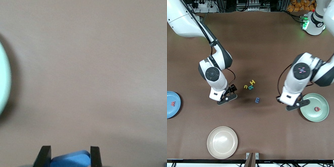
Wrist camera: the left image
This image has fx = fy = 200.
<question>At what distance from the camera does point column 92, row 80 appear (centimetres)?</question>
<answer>32.4 centimetres</answer>
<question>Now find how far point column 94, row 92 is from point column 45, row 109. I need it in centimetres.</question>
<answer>8.5 centimetres</answer>
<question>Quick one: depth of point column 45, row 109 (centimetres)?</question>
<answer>32.3 centimetres</answer>
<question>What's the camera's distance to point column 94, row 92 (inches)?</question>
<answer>12.8 inches</answer>
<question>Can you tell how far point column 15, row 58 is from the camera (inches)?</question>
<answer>12.7 inches</answer>
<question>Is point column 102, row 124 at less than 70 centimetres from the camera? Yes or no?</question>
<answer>Yes</answer>
